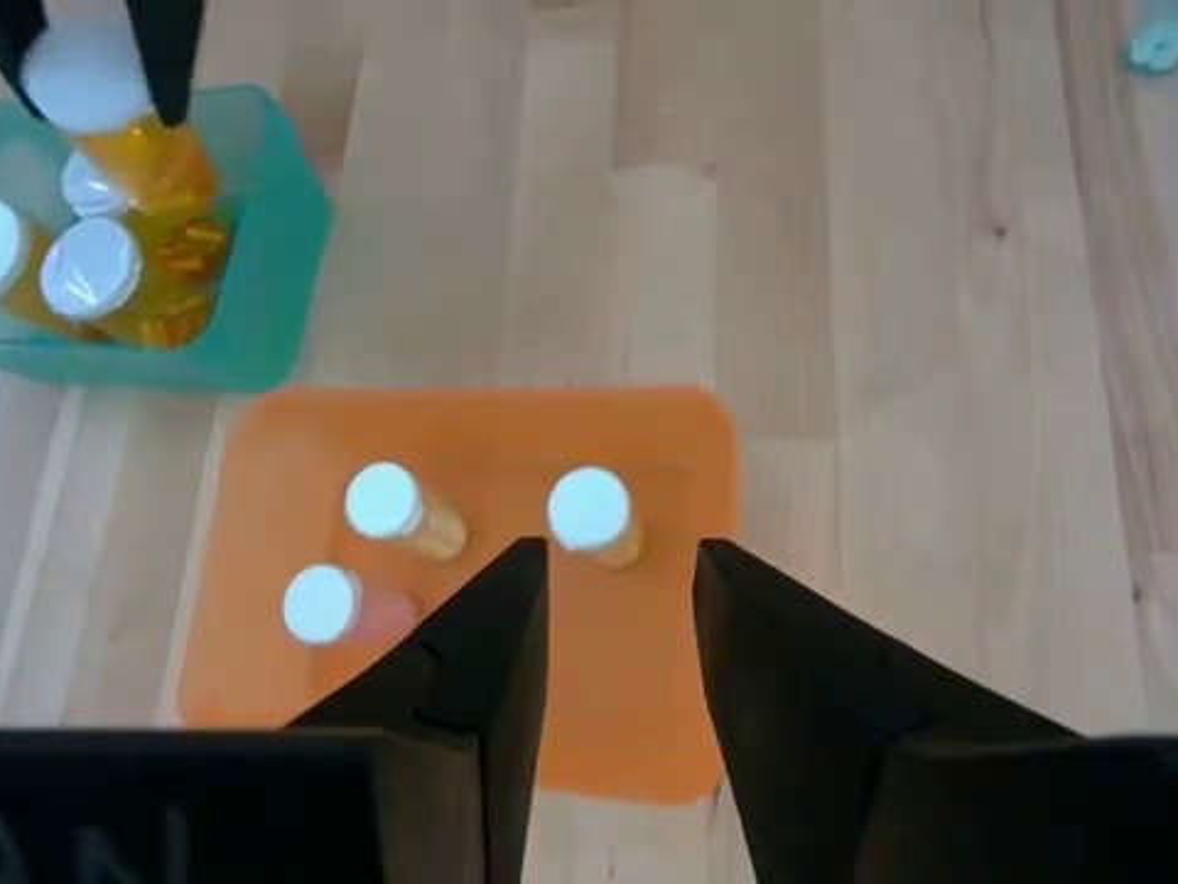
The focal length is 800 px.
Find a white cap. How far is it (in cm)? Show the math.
Pixel: (89, 273)
Opposite edges: (53, 308), (129, 232)
Span in pixels = √((129 − 53)² + (308 − 232)²) = 107 px
True span ≈ 4.6 cm
Depth = focal length × true span ÷ span in pixels = 800 × 4.6 ÷ 107 = 34.4 cm
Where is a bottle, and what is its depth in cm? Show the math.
Pixel: (396, 514)
Opposite edges: (397, 541), (417, 483)
Span in pixels = √((417 − 397)² + (541 − 483)²) = 61 px
True span ≈ 2.2 cm
Depth = focal length × true span ÷ span in pixels = 800 × 2.2 ÷ 61 = 28.9 cm
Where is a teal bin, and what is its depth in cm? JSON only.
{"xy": [8, 151], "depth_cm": 40.2}
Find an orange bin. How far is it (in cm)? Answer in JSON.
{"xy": [487, 443], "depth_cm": 31.5}
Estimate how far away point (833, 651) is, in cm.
7.3
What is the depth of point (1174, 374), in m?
0.289
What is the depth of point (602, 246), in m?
0.362
